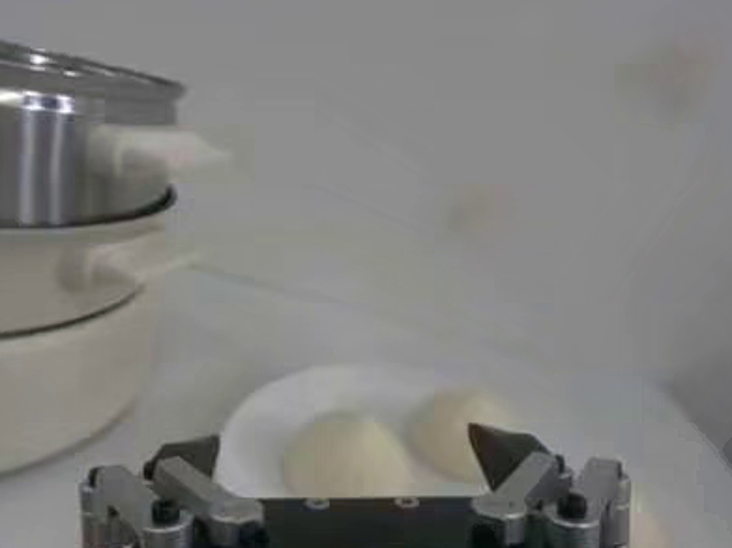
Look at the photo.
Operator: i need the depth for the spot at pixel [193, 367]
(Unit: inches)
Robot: 20.0 inches
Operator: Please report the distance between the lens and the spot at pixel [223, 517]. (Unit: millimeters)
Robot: 142 millimeters
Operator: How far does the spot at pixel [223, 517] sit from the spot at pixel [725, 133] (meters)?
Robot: 0.659 meters
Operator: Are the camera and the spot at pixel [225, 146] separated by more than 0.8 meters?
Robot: no
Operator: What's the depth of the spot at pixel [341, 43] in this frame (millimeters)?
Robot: 652 millimeters
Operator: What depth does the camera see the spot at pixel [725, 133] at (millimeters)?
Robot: 638 millimeters
